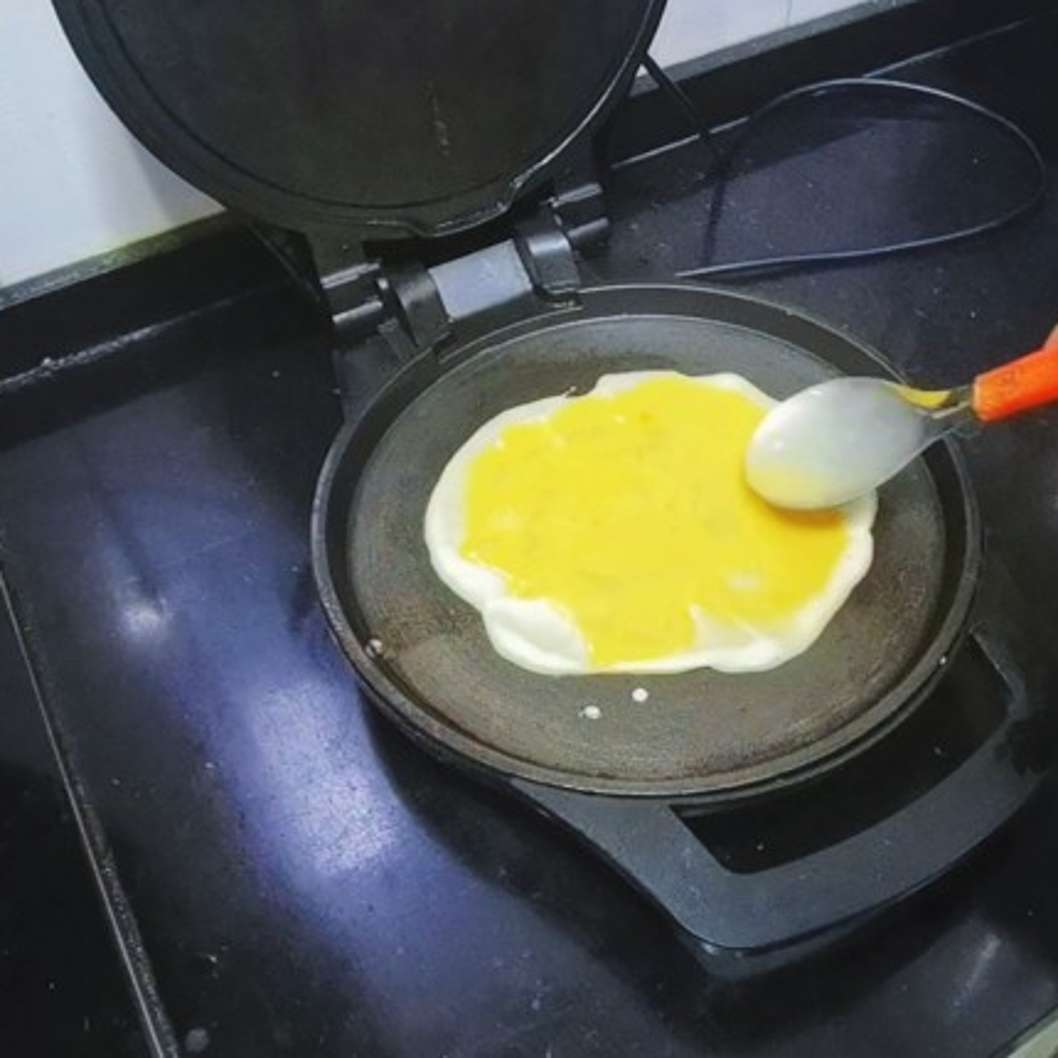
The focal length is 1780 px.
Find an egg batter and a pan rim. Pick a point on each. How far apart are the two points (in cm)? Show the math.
Egg batter: pixel (638, 535), depth ≈ 78.1 cm
Pan rim: pixel (572, 781), depth ≈ 67.4 cm
Difference across the image ≈ 9.4 cm
Depth difference = 78.1 − 67.4 = 10.7 cm
Straight-line distance = √(difference across the image² + depth difference²) = √(9.4² + 10.7²) = 14.2 cm
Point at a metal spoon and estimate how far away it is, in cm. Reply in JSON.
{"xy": [886, 426], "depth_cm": 75.4}
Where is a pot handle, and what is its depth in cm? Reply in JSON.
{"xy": [823, 869], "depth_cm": 67.1}
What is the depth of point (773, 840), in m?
0.731
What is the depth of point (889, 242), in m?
0.977
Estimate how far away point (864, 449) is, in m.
0.754
